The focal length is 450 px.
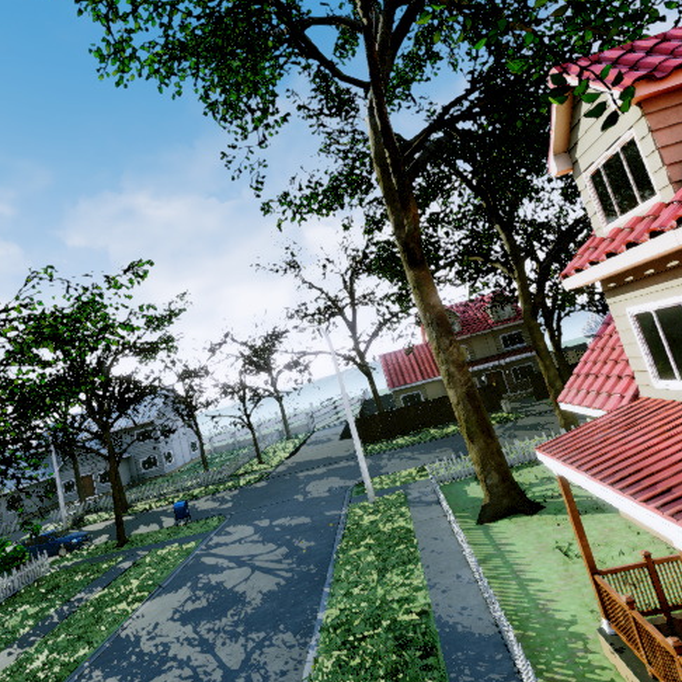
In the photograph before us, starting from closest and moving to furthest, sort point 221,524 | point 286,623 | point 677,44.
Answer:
point 677,44 → point 286,623 → point 221,524

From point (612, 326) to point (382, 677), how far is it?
1018 cm

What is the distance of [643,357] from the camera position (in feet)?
26.0

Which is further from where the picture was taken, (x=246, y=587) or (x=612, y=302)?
(x=246, y=587)

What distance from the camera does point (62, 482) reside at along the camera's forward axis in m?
45.4

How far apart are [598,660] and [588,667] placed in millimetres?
234

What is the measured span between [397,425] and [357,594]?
80.0ft

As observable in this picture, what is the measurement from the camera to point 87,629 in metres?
14.6

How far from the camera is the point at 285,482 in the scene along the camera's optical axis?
30.5 m

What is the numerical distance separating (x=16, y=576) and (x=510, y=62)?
86.7ft

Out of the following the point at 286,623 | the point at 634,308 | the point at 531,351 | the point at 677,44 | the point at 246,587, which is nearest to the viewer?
the point at 677,44

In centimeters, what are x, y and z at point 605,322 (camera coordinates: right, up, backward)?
(746, 58, -1325)

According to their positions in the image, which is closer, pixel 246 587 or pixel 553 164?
pixel 553 164

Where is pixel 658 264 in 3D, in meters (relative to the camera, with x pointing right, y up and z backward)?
(4.62, 1.14, -6.82)

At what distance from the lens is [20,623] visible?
16298mm

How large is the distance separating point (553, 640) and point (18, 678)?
13.9m

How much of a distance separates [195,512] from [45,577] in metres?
8.54

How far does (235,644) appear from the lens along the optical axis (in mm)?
11751

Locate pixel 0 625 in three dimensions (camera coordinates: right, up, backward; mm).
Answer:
(-12666, -10495, -16520)

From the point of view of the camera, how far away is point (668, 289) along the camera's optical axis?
6805 mm

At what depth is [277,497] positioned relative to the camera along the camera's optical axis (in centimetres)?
2670

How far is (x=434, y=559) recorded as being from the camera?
13509mm
